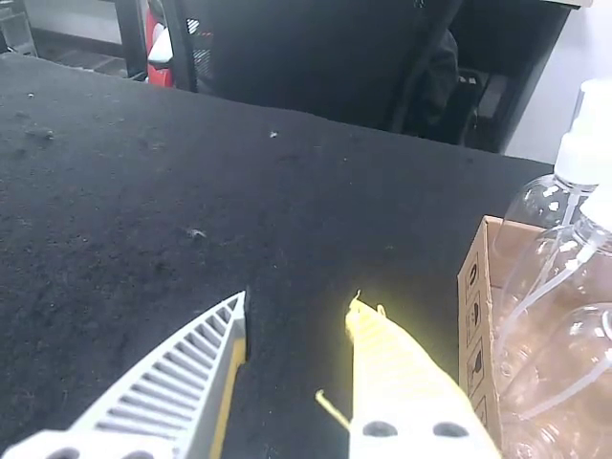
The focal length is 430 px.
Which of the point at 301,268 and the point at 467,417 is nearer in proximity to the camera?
the point at 467,417

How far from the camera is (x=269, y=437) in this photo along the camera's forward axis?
0.210 m

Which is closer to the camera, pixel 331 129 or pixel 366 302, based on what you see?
pixel 366 302

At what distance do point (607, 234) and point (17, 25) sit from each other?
205.6cm

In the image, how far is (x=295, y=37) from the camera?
0.577m

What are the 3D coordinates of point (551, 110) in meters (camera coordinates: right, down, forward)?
(0.984, -0.438, 1.674)

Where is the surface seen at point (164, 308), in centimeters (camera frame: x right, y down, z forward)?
(-7.8, 5.0, 26.1)

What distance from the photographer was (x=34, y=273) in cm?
27.2

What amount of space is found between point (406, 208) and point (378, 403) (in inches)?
11.24

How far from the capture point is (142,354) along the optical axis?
236 mm

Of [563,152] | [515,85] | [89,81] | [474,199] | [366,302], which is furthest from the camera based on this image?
[515,85]

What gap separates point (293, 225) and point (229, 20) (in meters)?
0.386

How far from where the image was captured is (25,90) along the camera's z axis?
0.454 metres

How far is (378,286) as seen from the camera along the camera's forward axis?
290 mm

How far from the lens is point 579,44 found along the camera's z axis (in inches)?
59.88

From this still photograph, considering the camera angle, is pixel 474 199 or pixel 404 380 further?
pixel 474 199

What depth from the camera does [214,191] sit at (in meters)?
0.351

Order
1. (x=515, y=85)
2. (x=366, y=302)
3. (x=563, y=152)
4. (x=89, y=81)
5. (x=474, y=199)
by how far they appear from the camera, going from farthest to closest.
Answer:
(x=515, y=85) > (x=89, y=81) > (x=474, y=199) > (x=366, y=302) > (x=563, y=152)

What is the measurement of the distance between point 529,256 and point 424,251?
0.325 ft

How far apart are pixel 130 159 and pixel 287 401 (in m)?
0.251

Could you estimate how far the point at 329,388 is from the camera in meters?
0.231

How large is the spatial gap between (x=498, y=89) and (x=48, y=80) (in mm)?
1656

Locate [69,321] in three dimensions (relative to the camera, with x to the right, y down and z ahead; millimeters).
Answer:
(-128, 55, 248)
